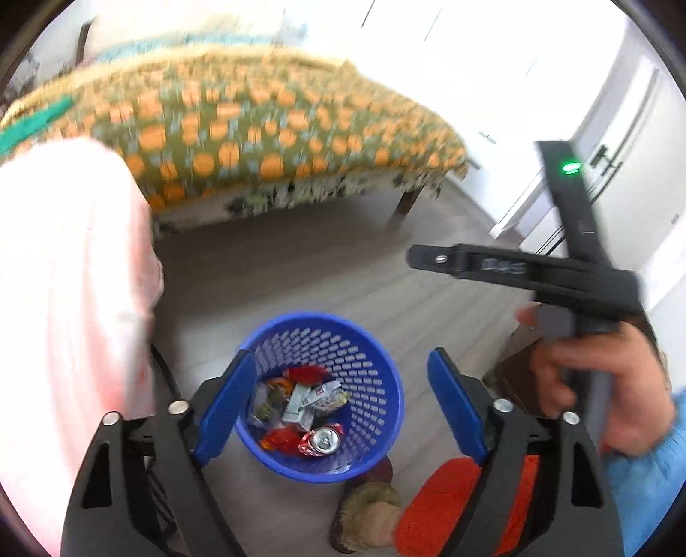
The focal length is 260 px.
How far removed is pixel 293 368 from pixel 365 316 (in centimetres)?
30.0

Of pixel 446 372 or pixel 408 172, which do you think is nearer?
pixel 446 372

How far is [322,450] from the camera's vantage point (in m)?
0.431

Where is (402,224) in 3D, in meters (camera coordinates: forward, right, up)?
(1.143, 0.271, 0.281)

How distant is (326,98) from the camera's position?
53.8cm

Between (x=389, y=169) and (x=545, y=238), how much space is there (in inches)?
63.66

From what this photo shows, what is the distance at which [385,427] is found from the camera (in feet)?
1.173

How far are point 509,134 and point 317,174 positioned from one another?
143.1 centimetres

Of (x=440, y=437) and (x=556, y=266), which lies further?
(x=440, y=437)

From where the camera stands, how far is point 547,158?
0.109 meters

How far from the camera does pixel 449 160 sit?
32.74 inches

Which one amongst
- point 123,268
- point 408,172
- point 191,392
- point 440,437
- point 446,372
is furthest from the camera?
point 408,172

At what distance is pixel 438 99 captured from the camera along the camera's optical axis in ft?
4.626

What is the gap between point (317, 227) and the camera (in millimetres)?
935

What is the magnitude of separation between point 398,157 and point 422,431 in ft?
2.456

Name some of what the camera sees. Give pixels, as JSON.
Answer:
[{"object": "orange trouser leg", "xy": [446, 501]}, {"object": "blue mesh basket", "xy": [377, 433]}, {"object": "furry slipper", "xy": [369, 510]}]

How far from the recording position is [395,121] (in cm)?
66.5

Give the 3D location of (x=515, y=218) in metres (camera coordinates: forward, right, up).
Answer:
(1.496, 1.201, 0.475)
